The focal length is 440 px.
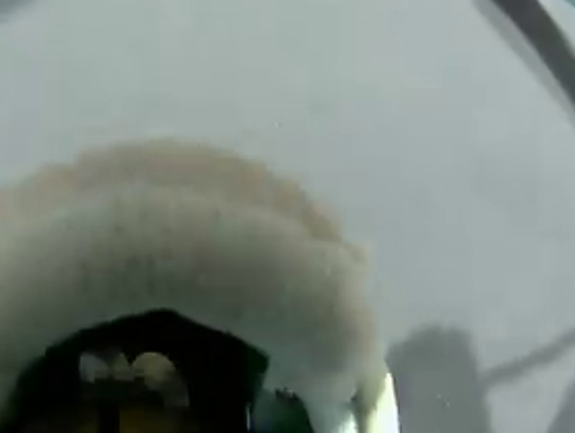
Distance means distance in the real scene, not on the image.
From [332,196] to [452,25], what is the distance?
0.17 m

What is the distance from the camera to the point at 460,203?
0.20m

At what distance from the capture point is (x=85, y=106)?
0.15 m

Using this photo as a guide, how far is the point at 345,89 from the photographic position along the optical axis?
0.651 ft

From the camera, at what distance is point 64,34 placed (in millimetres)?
163

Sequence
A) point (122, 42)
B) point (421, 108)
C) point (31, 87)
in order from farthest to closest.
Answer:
point (421, 108)
point (122, 42)
point (31, 87)

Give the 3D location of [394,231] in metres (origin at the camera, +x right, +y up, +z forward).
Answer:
(0.046, -0.006, 0.181)

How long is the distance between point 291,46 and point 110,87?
0.09 meters

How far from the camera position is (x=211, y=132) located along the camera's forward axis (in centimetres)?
16.7

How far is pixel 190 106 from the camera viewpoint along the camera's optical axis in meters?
0.17

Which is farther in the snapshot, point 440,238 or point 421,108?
point 421,108

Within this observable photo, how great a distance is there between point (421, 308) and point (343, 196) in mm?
56

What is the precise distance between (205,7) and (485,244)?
174mm

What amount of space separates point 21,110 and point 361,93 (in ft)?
0.49

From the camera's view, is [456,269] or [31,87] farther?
[456,269]

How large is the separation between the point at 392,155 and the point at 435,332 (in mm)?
78

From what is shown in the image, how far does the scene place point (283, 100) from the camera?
0.605ft

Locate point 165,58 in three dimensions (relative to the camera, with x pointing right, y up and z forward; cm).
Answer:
(-4.8, 6.8, 17.3)

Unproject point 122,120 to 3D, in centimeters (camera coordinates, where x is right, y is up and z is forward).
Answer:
(-6.2, 3.8, 15.7)

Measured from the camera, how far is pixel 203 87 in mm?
174

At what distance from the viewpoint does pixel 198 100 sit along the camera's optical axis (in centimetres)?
17.1

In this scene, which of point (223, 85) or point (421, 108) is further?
point (421, 108)

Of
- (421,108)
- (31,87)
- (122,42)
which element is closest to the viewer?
(31,87)
